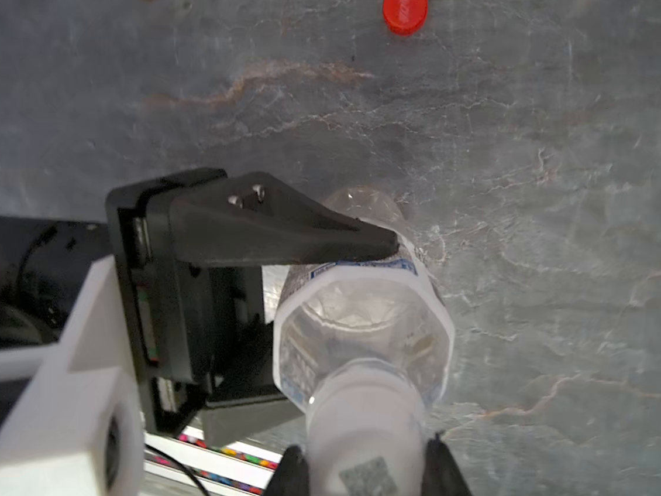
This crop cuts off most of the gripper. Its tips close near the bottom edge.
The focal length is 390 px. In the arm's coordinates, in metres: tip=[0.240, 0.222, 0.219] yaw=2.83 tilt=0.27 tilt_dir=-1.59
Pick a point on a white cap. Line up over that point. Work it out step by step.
White cap: pixel (366, 471)
Going straight down, the gripper lands at: (362, 472)
Gap right in the image ≈ 0.001 m
Gap up in the image ≈ 0.007 m
Image right, in the arm's axes = (cos(yaw), sin(yaw)) = (cos(2.83), sin(2.83)) = (-0.952, 0.307)
Image up, in the arm's axes = (-sin(yaw), cos(yaw)) = (-0.307, -0.952)
Move = gap right · image right + gap up · image up = 0.001 · (-0.952, 0.307) + 0.007 · (-0.307, -0.952) = (-0.003, -0.006) m
Goal = tip + move = (0.240, 0.222) + (-0.003, -0.006) = (0.237, 0.216) m
Distance to move = √((-0.003)² + (-0.006)²) = 0.007 m
Lined up before moving (within 0.02 m)? 0.007 < 0.02, so yes
